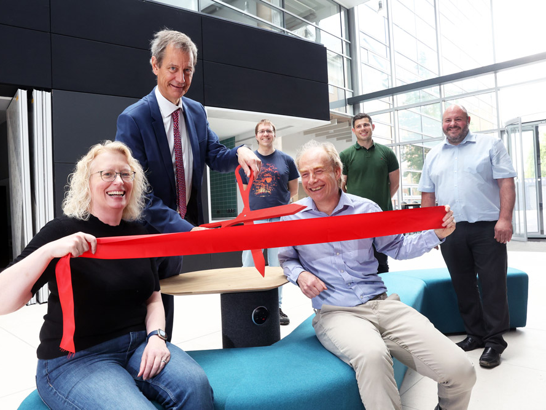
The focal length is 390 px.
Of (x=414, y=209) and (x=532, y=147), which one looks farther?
(x=532, y=147)

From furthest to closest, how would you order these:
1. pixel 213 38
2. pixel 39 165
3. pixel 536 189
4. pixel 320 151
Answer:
pixel 536 189 > pixel 213 38 > pixel 39 165 > pixel 320 151

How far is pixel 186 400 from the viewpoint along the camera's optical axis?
1140 millimetres

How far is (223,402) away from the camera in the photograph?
1.25 m

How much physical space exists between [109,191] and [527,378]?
7.79 ft

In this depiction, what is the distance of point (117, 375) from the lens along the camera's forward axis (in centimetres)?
115

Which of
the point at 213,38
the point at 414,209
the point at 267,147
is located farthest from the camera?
the point at 213,38

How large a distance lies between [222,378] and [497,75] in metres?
10.2

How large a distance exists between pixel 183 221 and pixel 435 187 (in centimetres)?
196

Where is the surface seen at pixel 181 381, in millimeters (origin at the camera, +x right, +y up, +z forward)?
(-278, -535, 1171)

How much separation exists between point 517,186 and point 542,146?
1012 millimetres

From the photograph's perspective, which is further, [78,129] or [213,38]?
[213,38]

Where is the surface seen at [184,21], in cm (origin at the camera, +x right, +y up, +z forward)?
(-123, 255, 536)

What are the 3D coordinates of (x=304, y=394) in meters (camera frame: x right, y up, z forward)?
(0.10, -0.63, 1.29)

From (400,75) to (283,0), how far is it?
15.5ft

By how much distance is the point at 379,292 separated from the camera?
1.72 m

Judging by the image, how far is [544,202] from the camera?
8608 millimetres

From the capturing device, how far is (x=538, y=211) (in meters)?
8.72

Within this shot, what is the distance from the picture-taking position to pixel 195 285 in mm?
1847

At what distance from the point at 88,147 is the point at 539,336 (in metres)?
4.76

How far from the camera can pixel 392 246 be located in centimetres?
180

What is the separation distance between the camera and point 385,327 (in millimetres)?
1577

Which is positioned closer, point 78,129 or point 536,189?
point 78,129
